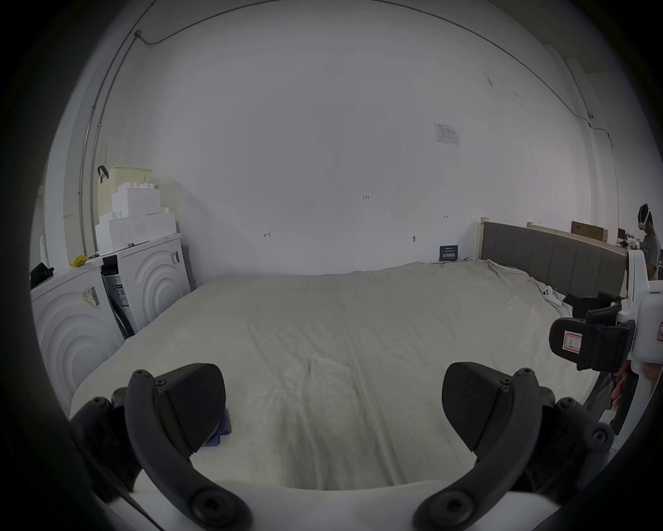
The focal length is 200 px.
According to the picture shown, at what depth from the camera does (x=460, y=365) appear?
0.070 meters

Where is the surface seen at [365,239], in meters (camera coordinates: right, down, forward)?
(0.222, -0.173, 1.286)

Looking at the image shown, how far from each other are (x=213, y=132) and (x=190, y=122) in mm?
267

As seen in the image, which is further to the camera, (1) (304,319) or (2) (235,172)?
(2) (235,172)

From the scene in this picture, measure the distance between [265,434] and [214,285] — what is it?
0.982m

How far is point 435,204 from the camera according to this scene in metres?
1.256

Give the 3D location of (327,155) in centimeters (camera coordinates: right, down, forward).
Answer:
(-2.5, -69.7, 113.4)

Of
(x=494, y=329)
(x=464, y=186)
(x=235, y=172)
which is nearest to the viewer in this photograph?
(x=494, y=329)

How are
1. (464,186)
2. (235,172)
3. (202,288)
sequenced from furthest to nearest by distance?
(464,186)
(235,172)
(202,288)

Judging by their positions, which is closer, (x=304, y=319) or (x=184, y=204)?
(x=304, y=319)

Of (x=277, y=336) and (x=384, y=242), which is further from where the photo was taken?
(x=384, y=242)

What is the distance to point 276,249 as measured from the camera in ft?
4.147

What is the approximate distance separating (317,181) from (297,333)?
0.932m

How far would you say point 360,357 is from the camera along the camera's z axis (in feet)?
1.634

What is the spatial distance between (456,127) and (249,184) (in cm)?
159.8

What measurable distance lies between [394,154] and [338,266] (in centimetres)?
85.4

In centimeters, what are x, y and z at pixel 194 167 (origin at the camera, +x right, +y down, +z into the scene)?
(-96.9, -68.8, 107.3)

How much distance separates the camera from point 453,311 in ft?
2.170

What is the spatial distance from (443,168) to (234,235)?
1550 mm

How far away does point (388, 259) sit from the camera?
1.332 metres

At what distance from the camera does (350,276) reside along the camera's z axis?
3.780 ft

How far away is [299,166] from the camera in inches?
44.95

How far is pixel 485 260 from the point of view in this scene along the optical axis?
114.8 cm
